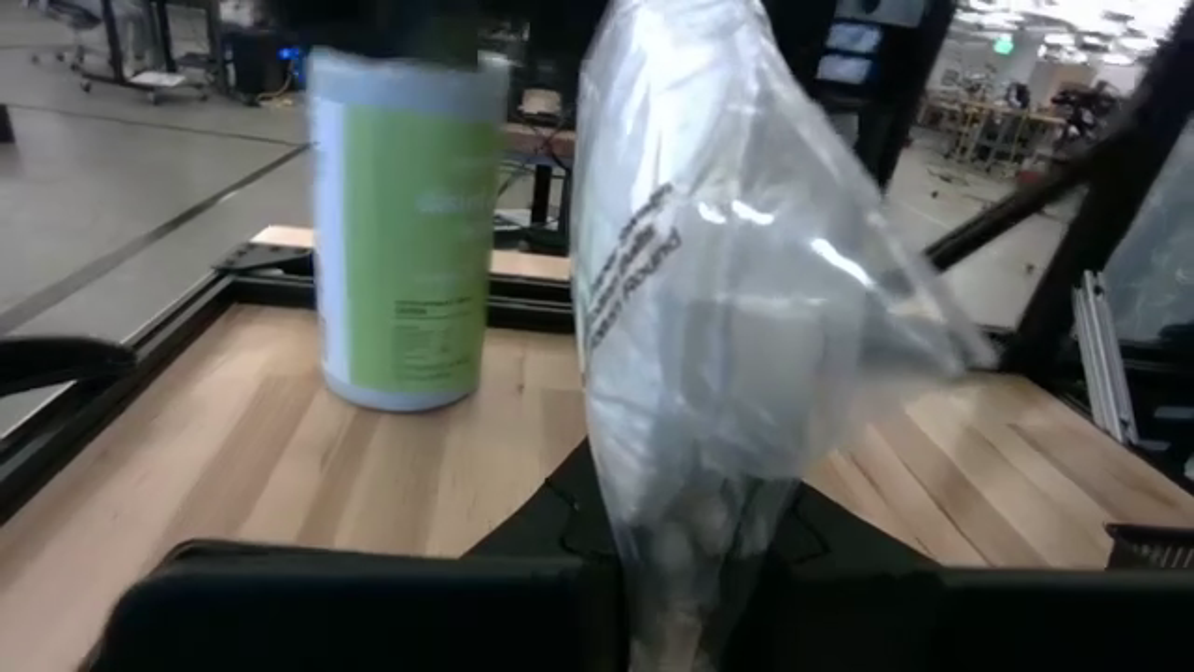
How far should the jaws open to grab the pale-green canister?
102 mm

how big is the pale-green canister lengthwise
207 mm

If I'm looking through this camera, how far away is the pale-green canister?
339 mm

